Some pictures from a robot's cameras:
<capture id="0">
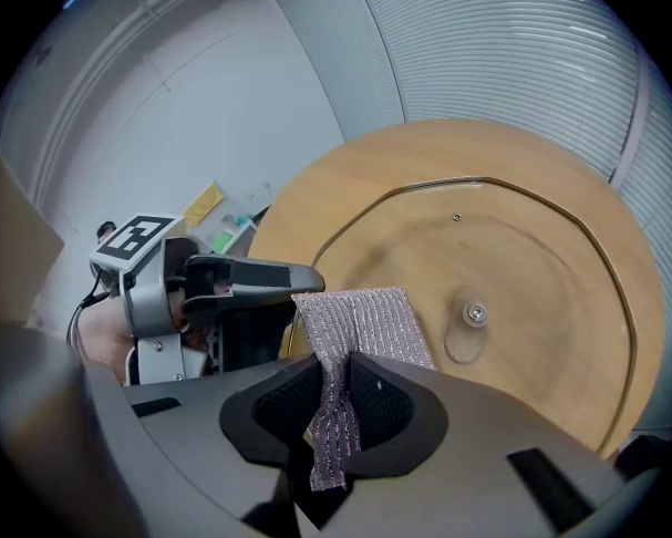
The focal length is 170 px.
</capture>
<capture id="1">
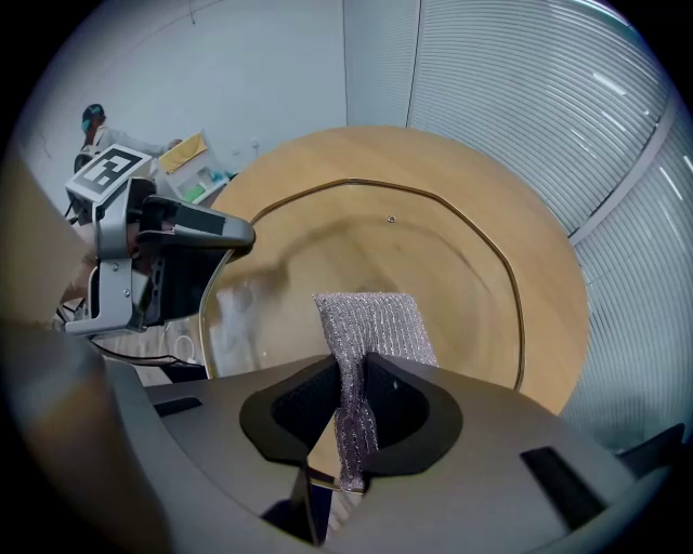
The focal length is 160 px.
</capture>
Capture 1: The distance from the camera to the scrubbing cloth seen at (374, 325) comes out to 4.4 inches.
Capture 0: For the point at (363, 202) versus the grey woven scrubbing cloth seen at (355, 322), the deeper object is the point at (363, 202).
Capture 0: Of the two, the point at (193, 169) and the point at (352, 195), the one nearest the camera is the point at (352, 195).
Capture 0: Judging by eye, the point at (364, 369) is 3.3 inches from the camera.
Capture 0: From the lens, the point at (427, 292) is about 6.8 inches away.
